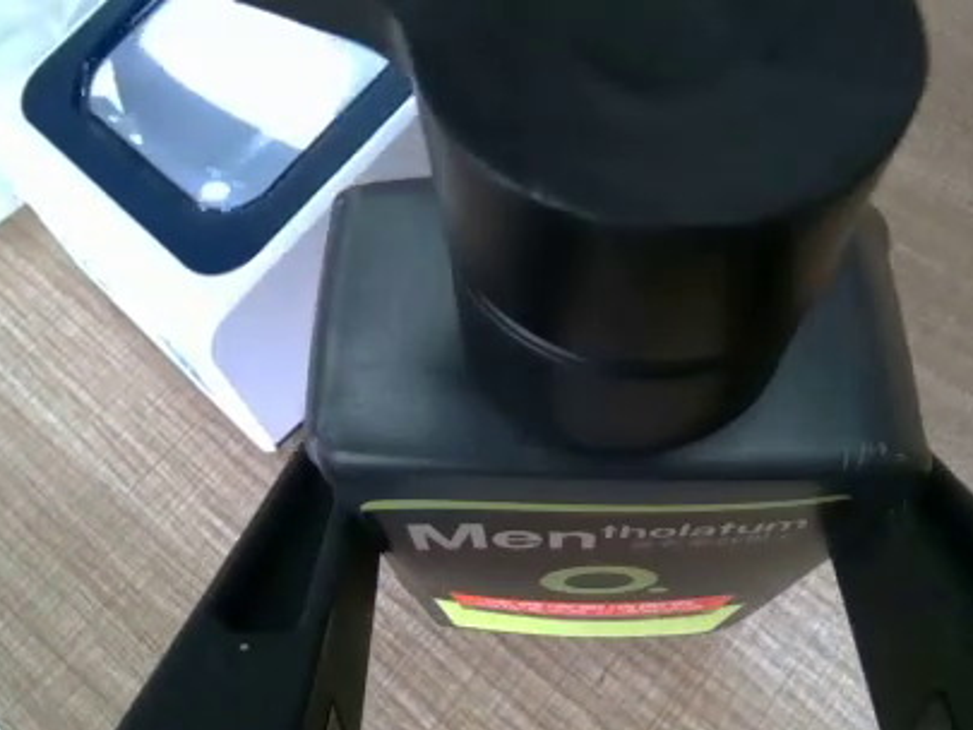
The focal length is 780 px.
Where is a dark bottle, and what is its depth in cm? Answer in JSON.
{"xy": [611, 373], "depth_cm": 6.3}
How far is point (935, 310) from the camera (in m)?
0.183
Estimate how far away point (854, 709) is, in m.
0.153
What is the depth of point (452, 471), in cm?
8.0
